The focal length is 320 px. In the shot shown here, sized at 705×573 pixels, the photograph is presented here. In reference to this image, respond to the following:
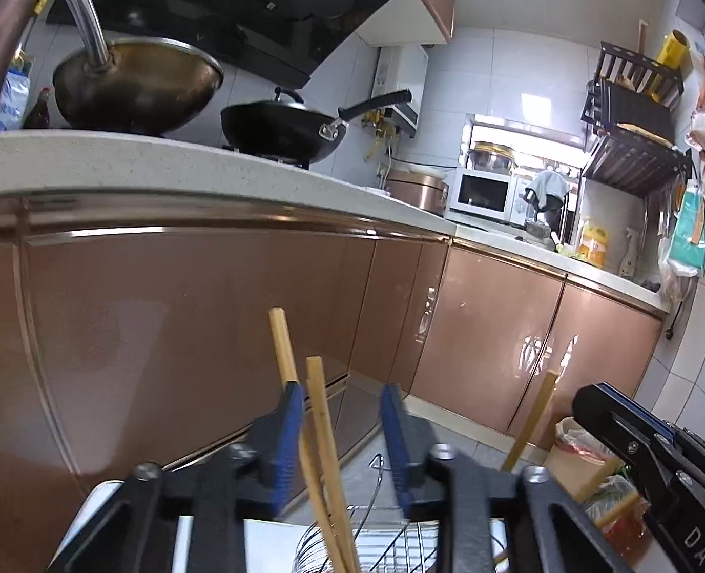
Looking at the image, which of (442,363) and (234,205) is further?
(442,363)

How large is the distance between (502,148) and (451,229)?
83.4cm

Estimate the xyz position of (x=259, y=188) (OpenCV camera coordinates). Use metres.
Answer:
(-0.102, -0.109, 0.328)

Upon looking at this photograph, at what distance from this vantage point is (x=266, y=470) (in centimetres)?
7.2

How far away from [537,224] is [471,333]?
2.198 feet

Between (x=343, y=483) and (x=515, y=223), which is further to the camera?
(x=515, y=223)

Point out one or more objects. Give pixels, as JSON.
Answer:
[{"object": "wire utensil holder", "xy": [386, 570]}]

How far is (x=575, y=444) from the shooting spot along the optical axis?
0.719 m

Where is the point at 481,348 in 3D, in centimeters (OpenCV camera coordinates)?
(47.8, 22.3, 108.4)

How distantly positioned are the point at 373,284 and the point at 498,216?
1116mm

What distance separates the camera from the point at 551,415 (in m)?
0.941

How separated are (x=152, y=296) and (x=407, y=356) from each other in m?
0.903

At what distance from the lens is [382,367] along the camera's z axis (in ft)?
2.830

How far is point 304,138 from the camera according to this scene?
638 millimetres

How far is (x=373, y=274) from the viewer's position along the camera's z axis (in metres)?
0.643

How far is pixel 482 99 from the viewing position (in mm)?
1443

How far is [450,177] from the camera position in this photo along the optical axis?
158.6 centimetres

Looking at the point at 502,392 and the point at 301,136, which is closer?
the point at 301,136
